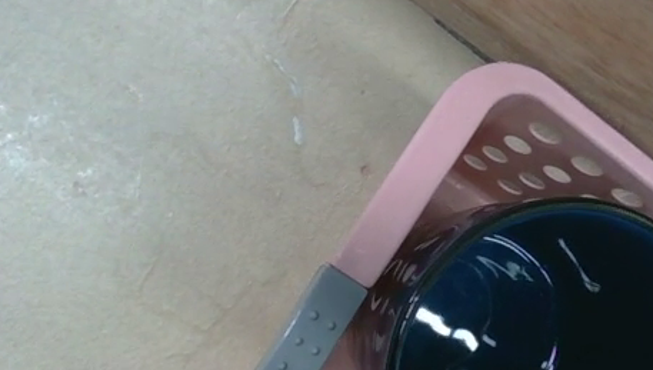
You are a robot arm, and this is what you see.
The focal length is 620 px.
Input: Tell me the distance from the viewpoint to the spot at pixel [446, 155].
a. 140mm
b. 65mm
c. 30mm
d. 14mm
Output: a
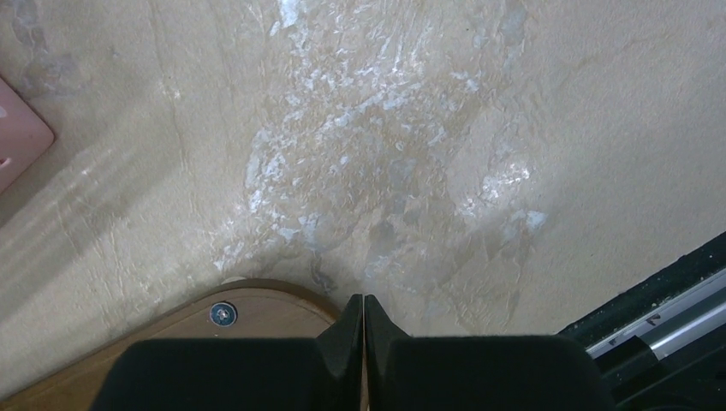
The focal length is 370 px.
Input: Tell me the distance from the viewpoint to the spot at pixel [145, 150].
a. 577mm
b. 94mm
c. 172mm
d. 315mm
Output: c
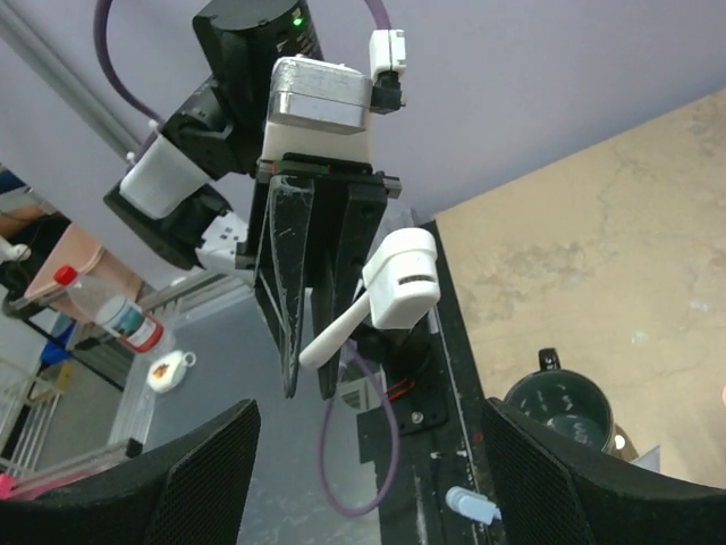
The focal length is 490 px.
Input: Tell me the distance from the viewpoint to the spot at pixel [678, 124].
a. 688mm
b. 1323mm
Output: a
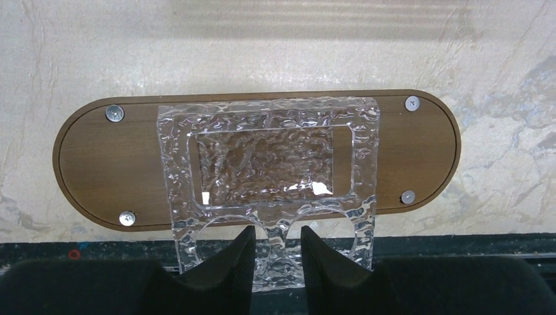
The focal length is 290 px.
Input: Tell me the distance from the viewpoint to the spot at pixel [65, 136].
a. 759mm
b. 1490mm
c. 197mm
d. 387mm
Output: c
